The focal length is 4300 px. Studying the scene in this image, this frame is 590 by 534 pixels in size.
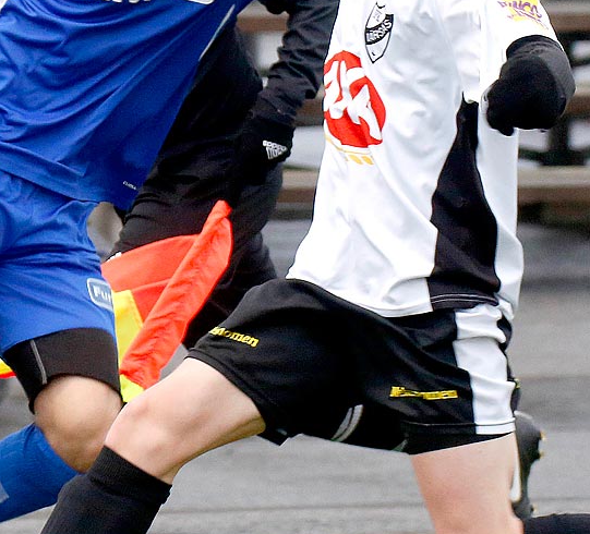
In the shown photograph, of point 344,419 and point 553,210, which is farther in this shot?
point 553,210

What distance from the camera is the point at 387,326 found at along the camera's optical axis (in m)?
7.22

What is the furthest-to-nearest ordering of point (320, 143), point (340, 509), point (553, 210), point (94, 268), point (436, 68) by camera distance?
point (320, 143)
point (553, 210)
point (340, 509)
point (94, 268)
point (436, 68)

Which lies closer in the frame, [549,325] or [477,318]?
[477,318]

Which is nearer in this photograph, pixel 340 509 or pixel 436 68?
pixel 436 68

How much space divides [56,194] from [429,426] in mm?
1304

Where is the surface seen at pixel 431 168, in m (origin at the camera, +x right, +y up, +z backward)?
(0.23, 0.16, -7.16)

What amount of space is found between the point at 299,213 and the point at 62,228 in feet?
39.9

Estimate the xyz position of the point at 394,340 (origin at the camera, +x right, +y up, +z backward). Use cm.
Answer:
(17, -12, -724)

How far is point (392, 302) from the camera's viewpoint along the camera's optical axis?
7209 mm

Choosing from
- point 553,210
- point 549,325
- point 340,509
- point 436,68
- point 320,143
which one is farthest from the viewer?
point 320,143

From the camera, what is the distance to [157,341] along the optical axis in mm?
9212

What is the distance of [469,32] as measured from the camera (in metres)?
6.97

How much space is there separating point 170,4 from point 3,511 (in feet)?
3.47

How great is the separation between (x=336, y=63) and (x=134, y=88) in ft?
3.43

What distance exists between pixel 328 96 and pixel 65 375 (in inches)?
35.7

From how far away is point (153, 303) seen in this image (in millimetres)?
9500

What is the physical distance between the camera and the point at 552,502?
1140 centimetres

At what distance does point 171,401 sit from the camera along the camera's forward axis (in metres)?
7.27

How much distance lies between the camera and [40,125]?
820 cm

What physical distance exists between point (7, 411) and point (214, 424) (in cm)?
604

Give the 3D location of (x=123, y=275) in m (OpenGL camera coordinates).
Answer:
(-0.39, -0.02, -9.68)

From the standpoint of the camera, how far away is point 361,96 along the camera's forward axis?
728 centimetres
